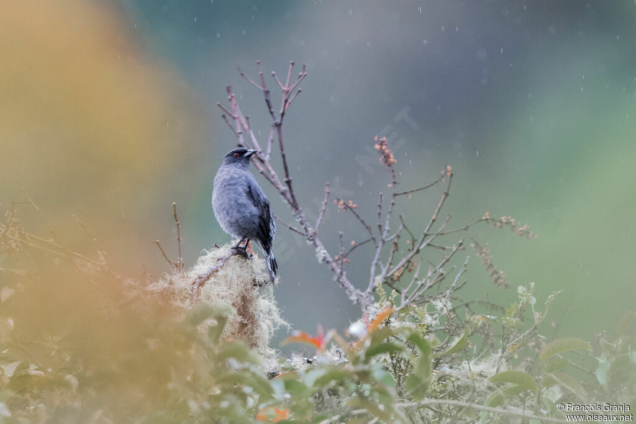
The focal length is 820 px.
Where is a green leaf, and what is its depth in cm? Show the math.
Location: (563, 347)
Edges: (538, 355), (587, 342)
Span in the image = sqrt((587 - 538)^2 + (355 - 342)^2) = 51 px
Physical span ≈ 6.4 cm
Depth = focal length * physical span / span in the image = 820 * 6.4 / 51 = 102.9 cm
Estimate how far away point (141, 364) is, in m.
0.954
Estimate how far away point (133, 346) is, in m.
0.960
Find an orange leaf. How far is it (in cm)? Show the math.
Location: (308, 339)
Edges: (281, 342), (328, 339)
Span in the image = sqrt((328 - 281)^2 + (342 - 339)^2) = 47 px
Physical span ≈ 5.8 cm
Depth = focal length * physical span / span in the image = 820 * 5.8 / 47 = 101.2 cm
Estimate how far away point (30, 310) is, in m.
1.036
